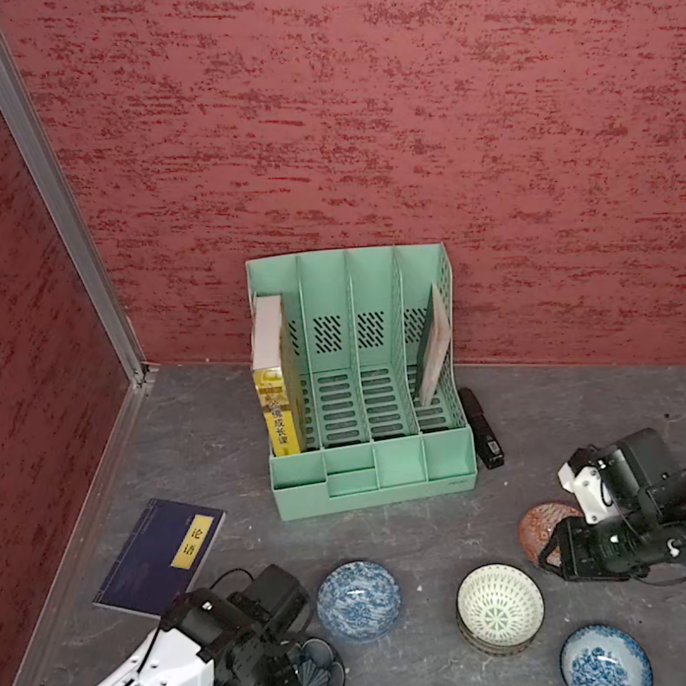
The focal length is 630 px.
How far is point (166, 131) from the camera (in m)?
0.909
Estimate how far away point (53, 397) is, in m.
0.990
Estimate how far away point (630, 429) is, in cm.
114.5
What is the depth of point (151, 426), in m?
1.150
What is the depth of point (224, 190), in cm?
98.3
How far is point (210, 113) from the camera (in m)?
0.887
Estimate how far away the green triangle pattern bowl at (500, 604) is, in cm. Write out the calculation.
Opposite edges: (469, 573), (530, 634)
Physical size ≈ 11.4 cm
Size in the image = √((530 − 469)² + (634 − 573)²) = 86 px
Depth = focal length × physical size / size in the image = 630 × 11.4 / 86 = 83.5 cm
